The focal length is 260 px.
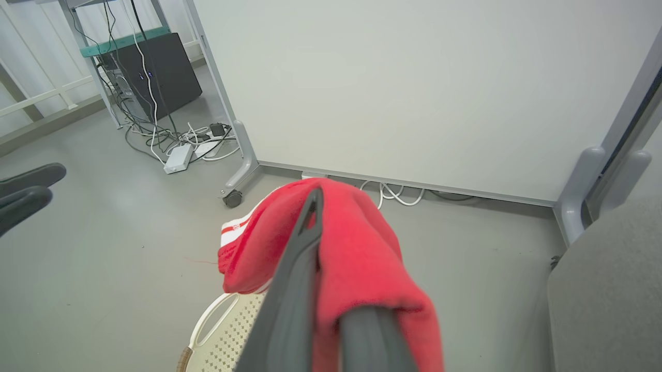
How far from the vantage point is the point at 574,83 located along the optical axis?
45.0cm

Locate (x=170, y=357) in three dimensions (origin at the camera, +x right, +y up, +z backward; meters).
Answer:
(-0.339, -0.377, -0.527)

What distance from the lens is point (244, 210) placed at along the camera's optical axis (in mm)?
864

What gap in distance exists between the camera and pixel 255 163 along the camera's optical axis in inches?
37.88

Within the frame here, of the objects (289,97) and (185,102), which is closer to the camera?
(289,97)

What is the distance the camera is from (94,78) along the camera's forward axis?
1570 millimetres

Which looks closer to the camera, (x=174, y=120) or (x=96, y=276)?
(x=96, y=276)

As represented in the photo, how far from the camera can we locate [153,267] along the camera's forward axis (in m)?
0.73

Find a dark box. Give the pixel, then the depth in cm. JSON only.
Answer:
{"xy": [155, 67], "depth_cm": 164.1}

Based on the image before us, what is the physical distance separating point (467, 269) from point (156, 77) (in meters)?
2.01

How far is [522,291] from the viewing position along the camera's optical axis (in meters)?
0.53

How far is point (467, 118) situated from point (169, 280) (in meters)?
0.87

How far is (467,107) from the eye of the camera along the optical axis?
0.56 meters

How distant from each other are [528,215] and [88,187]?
1746mm

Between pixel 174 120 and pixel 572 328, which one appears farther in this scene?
pixel 174 120

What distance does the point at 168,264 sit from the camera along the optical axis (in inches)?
28.80

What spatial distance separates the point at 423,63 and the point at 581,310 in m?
0.50

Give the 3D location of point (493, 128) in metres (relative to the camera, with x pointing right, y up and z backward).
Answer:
(0.374, 0.126, -0.560)
